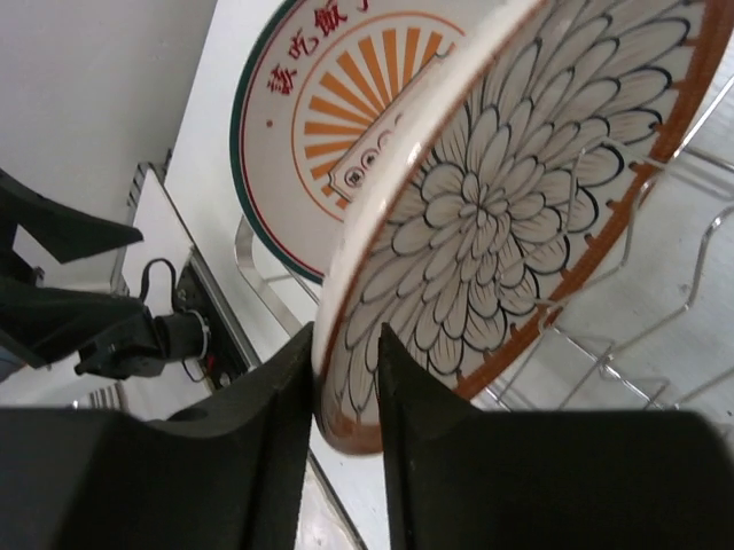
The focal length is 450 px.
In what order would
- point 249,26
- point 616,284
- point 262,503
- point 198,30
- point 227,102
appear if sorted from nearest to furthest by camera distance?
point 262,503, point 616,284, point 249,26, point 227,102, point 198,30

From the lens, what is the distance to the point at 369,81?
0.684 feet

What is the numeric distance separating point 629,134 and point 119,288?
2.873 feet

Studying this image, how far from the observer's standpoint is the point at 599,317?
260 millimetres

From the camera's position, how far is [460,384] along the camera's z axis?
225mm

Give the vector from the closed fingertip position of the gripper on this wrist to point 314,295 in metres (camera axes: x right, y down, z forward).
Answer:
(-0.045, -0.004, 0.291)

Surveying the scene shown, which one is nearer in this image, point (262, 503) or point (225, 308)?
point (262, 503)

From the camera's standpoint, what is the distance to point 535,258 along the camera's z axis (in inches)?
9.07

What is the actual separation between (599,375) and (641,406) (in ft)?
0.086

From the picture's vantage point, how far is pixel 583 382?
26.4 centimetres

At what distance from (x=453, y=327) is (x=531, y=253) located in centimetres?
5.8

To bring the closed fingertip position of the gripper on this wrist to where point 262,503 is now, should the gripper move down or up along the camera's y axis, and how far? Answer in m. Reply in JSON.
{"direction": "down", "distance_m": 0.021}

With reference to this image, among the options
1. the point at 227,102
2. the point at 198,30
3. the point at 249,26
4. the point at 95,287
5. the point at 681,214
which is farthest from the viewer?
the point at 95,287

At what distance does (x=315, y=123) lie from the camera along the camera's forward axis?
212mm

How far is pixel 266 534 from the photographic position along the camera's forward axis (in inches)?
3.15

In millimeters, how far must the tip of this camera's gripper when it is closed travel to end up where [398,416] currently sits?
71

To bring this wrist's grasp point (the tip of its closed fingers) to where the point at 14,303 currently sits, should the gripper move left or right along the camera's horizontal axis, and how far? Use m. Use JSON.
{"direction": "left", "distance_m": 0.232}

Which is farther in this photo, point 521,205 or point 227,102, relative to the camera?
point 227,102

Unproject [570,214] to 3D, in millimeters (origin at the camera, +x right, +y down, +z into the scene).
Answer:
(101, -33, 223)

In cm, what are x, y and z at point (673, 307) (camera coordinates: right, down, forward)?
(16.2, 1.4, 23.5)

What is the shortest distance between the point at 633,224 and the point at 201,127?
20.85 inches

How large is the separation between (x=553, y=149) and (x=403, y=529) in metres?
0.164

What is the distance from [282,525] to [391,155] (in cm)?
8.1

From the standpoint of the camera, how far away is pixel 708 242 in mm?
222

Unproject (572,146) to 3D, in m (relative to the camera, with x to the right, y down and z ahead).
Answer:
(0.088, -0.058, 0.192)

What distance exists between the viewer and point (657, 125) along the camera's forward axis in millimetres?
195
